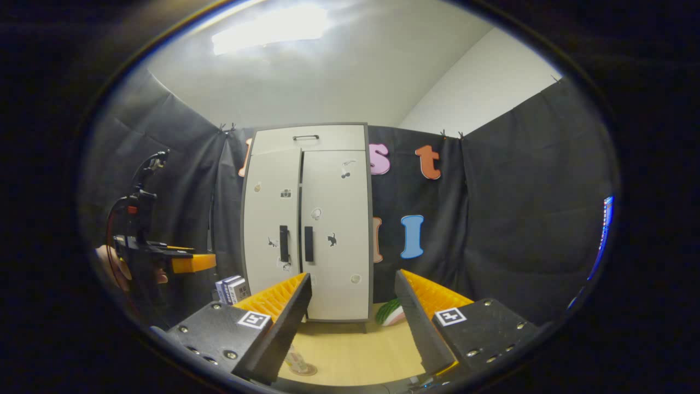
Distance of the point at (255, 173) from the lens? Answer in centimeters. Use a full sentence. The point at (255, 173) has a depth from the camera of 68.0 cm.
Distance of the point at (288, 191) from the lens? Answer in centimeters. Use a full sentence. The point at (288, 191) has a depth from the camera of 67.1 cm.
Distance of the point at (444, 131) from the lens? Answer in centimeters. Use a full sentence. The point at (444, 131) has a depth from the camera of 132.7 cm.
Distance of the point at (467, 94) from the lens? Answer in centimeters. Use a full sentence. The point at (467, 94) has a depth from the camera of 111.9 cm.
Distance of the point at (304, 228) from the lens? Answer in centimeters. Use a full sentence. The point at (304, 228) has a depth from the camera of 62.8 cm.
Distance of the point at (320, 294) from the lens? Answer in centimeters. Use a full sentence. The point at (320, 294) has a depth from the camera of 59.4 cm.
